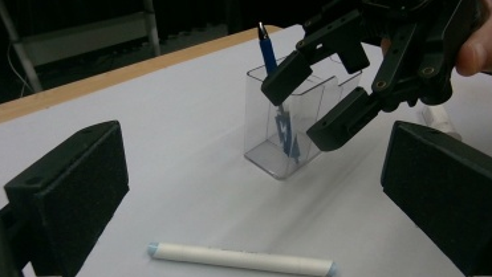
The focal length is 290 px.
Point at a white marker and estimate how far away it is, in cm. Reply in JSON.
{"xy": [166, 251], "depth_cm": 22.9}
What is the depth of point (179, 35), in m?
2.53
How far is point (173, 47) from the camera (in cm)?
236.9
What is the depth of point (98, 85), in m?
0.50
